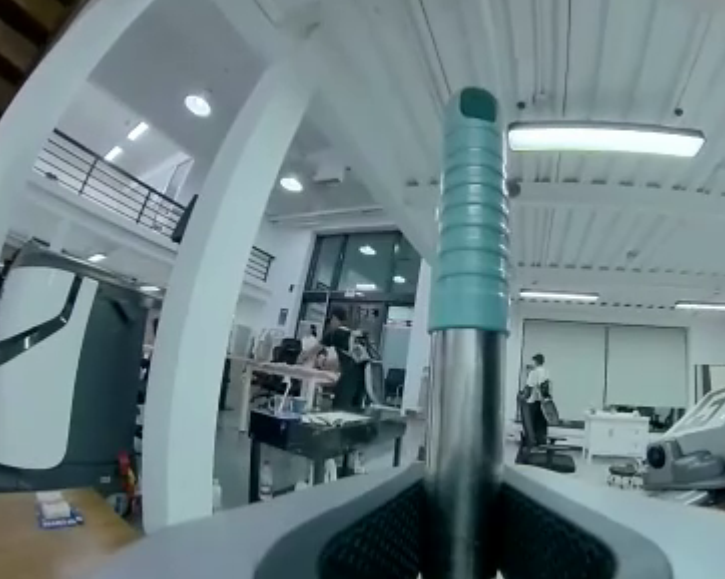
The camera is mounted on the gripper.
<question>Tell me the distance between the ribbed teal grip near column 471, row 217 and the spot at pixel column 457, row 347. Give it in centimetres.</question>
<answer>4.0 centimetres</answer>
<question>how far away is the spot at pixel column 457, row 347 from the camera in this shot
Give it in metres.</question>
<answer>0.076 metres</answer>
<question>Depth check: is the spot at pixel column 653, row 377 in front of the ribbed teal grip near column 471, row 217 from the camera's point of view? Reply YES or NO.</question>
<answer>NO</answer>
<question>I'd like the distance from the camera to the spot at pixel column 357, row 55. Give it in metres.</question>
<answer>1.628 metres</answer>
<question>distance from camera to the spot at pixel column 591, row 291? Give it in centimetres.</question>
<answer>340.1 centimetres</answer>
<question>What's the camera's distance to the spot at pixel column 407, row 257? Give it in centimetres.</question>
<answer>695.7 centimetres</answer>
